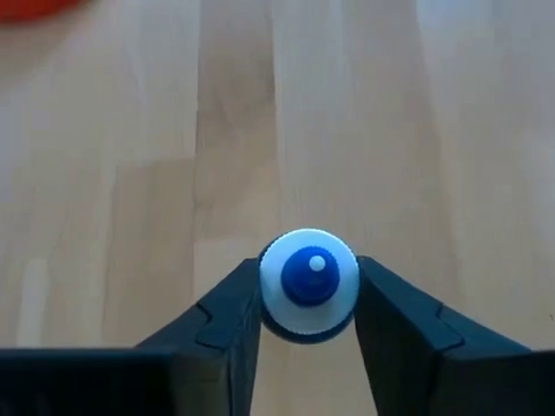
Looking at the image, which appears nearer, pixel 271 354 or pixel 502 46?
pixel 271 354

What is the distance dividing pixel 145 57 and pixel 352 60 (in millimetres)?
130

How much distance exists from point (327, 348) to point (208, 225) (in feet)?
0.289

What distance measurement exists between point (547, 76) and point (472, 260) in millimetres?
121

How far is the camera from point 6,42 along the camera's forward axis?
9.71 inches

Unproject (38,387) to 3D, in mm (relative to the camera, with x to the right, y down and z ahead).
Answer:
(-23, 18, 36)

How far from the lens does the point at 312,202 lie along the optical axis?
0.669 ft

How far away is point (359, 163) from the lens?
209mm

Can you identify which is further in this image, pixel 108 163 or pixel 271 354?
pixel 108 163

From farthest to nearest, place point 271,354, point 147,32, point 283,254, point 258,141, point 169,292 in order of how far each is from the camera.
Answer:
point 147,32, point 258,141, point 169,292, point 283,254, point 271,354

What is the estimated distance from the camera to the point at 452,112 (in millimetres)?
214

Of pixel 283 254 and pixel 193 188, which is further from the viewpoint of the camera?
pixel 193 188

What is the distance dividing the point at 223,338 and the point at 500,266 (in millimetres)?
176

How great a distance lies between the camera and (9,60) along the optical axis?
0.242 meters

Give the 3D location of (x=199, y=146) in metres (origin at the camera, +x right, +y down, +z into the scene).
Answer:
(-0.045, -0.036, 0.217)

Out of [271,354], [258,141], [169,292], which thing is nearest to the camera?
[271,354]

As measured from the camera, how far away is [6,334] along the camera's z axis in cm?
19.2

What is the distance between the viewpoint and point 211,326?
6.6cm

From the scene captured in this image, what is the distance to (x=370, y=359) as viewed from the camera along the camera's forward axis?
0.090 meters

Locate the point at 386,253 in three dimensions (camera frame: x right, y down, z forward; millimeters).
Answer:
(56, 24, 194)

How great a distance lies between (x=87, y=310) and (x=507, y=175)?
0.235m

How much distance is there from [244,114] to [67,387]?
19.9 cm

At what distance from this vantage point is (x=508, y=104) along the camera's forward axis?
21.4 cm
